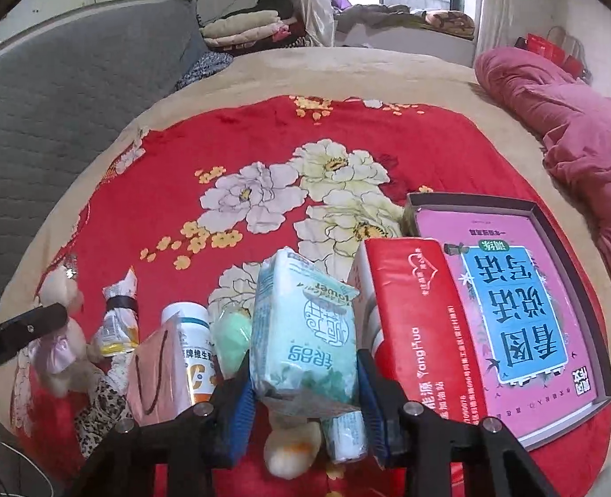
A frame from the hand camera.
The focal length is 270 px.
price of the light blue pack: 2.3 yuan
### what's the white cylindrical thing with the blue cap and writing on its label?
a white bottle

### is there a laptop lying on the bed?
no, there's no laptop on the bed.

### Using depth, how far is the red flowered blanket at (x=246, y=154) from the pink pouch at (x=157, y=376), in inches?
about 16 inches

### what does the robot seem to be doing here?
it seems to be picking up or moving a light blue plastic-wrapped pack over a bed covered with assorted items.

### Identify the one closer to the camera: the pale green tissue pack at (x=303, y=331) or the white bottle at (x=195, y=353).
the pale green tissue pack

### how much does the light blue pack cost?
2.3 yuan

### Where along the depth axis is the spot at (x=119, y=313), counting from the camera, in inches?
about 10 inches

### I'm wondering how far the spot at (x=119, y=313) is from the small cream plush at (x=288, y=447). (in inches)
about 9 inches

